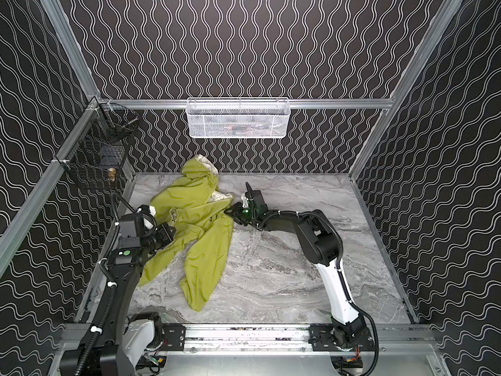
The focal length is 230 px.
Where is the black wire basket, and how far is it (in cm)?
(95, 154), 94.9 cm
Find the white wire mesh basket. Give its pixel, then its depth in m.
(266, 121), 0.960 m
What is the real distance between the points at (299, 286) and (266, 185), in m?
0.509
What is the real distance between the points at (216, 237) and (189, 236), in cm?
10.7
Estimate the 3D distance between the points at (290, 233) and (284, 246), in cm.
27.4
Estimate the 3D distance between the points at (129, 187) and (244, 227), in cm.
65.9
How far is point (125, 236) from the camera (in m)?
0.609
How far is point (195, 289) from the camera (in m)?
0.810
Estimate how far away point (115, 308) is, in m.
0.537
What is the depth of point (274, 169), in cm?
124.9
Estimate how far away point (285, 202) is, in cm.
111.1
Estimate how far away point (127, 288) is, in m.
0.507
